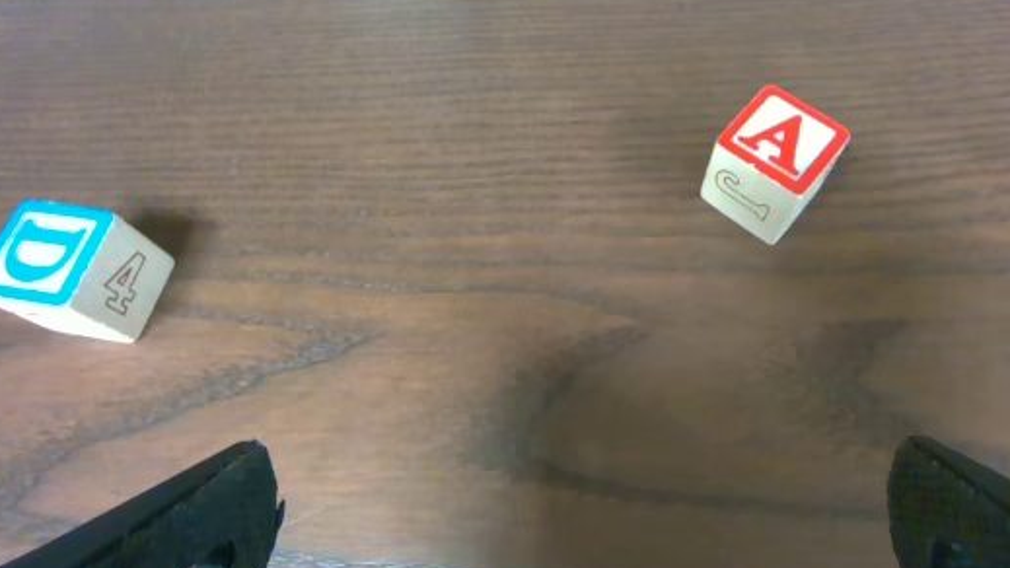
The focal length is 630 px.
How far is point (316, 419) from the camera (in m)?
0.180
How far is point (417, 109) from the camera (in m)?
0.228
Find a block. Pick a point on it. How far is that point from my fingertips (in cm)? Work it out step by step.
Where the fingertips would meet: pixel (570, 489), depth: about 9.5 cm
Block: pixel (74, 271), depth: about 16.8 cm
Ahead = object depth - fingertip depth = 16.8 - 9.5 = 7.3 cm
Right of the fingertips: about -13.4 cm
Down from the fingertips: about -3.1 cm
Distance = sqrt(ahead^2 + right^2 + down^2) = sqrt(7.3^2 + (-13.4)^2 + (-3.1)^2) = 15.6 cm
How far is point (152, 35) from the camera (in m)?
0.246
